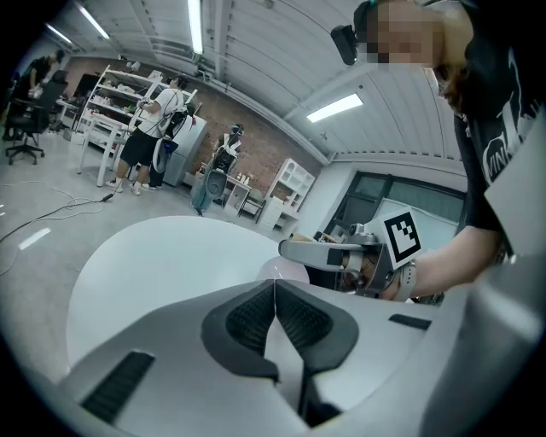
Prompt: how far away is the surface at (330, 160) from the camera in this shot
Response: 348cm

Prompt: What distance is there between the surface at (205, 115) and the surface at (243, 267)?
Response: 369cm

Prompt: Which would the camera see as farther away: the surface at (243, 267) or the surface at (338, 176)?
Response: the surface at (338, 176)

